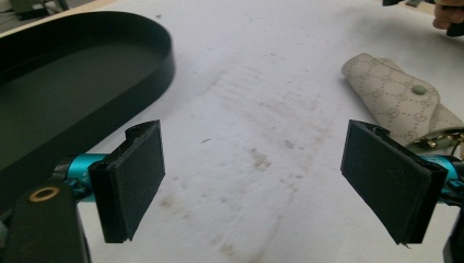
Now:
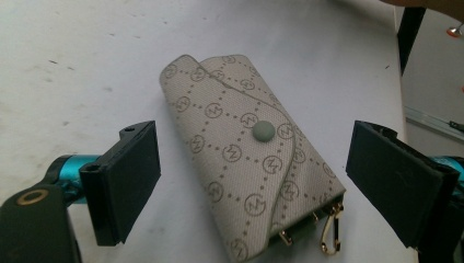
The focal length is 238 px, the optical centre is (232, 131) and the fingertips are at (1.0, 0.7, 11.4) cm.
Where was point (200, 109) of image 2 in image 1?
[378, 78]
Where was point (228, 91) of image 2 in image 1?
[393, 71]
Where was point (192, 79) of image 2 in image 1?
[369, 65]
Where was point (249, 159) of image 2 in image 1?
[412, 100]
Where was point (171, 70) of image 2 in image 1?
[354, 61]
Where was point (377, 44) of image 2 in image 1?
out of view
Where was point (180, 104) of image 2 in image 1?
[363, 76]
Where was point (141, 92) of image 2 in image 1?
[326, 73]
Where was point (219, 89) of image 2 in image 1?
[388, 70]
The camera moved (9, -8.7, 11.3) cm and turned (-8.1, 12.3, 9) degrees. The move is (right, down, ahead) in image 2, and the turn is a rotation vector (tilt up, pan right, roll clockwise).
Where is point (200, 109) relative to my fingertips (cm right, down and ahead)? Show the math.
In image 1: (378, 78)
Lens distortion: small
Corrected for the turn = (378, 78) rotated by (8.1, -12.3, -9) degrees = (308, 31)
Parallax in x = 308 - 200 = 108 px
Pixels from centre = 308 - 232 = 76 px
Depth = (focal length * move right - pixels from centre * move ahead) / parallax = (238 * 9 - 76 * 11.3) / 108 = (2142 - 858.8) / 108 = 1283.2 / 108 = 11.9 cm
Right of the camera = (x - centre x) * depth / focal length = (200 - 232) * 11.9 / 238 = -1.6 cm
Down from the camera = (y - centre y) * depth / focal length = (109 - 131) * 11.9 / 238 = -1.1 cm
Offset = (right, down, depth) - fingertips = (-1.6, -1.1, 11.9) - (1.0, 0.7, 11.4) = (-2.6, -1.8, 0.5) cm
Between the fingers? maybe
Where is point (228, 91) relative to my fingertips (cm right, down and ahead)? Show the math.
In image 1: (393, 71)
Lens distortion: small
Corrected for the turn = (393, 71) rotated by (8.1, -12.3, -9) degrees = (320, 23)
Parallax in x = 320 - 228 = 92 px
Pixels from centre = 320 - 232 = 88 px
Depth = (focal length * move right - pixels from centre * move ahead) / parallax = (238 * 9 - 88 * 11.3) / 92 = (2142 - 994.4) / 92 = 1147.6 / 92 = 12.5 cm
Right of the camera = (x - centre x) * depth / focal length = (228 - 232) * 12.5 / 238 = -0.2 cm
Down from the camera = (y - centre y) * depth / focal length = (91 - 131) * 12.5 / 238 = -2.1 cm
Offset = (right, down, depth) - fingertips = (-0.2, -2.1, 12.5) - (1.0, 0.7, 11.4) = (-1.2, -2.8, 1.1) cm
Between the fingers? no
